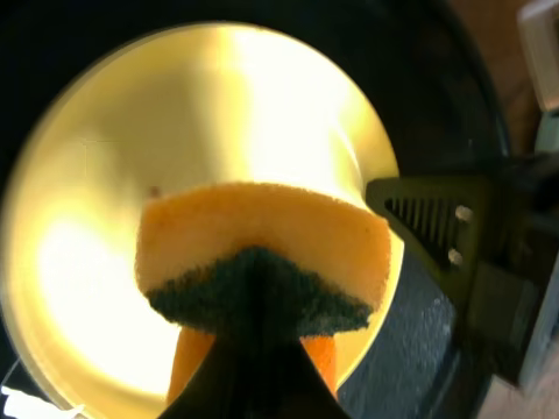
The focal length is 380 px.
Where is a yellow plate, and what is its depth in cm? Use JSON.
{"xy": [216, 104], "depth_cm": 18.2}
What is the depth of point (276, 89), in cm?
19.3
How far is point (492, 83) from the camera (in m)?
0.264
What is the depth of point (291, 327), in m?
0.072
